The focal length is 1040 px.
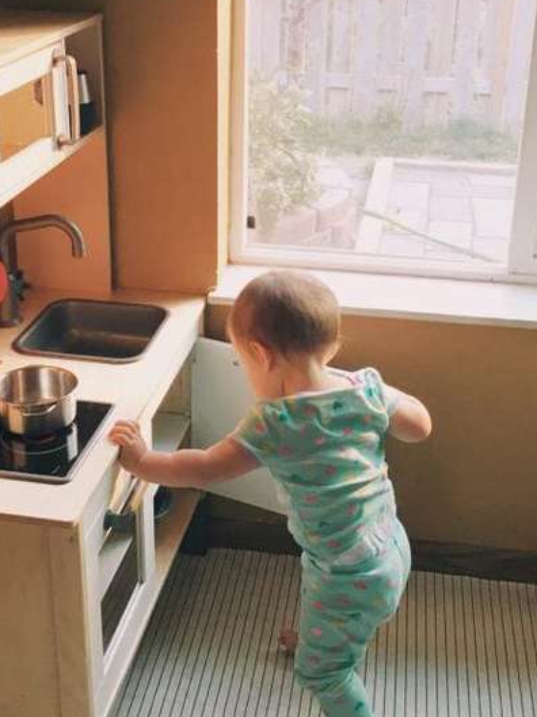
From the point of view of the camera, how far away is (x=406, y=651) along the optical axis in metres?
2.26

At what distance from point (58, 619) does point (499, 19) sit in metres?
1.46

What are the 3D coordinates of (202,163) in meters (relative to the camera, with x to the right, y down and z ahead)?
(-0.14, -0.41, 2.15)

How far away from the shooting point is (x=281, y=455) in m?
1.74

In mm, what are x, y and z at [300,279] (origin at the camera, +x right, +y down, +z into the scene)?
(53, -132, 1712)

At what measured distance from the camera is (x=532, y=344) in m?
2.23

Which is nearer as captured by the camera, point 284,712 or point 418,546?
point 284,712

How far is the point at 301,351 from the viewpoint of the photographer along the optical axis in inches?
67.7

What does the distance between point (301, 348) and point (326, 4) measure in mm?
875

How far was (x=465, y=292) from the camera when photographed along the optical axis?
2.32 m

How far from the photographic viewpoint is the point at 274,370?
175 cm

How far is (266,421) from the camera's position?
172 cm

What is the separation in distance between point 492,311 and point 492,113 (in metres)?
0.43

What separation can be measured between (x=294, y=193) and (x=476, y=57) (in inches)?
19.7

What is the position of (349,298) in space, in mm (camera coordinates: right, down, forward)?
(177, -134, 2285)

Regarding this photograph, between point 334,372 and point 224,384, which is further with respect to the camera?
point 224,384

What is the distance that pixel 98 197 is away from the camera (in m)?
2.18

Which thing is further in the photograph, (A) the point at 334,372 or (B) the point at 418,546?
(B) the point at 418,546

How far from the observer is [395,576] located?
1.86 metres

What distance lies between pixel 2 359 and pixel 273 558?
0.89 m

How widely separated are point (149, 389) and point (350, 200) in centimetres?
76
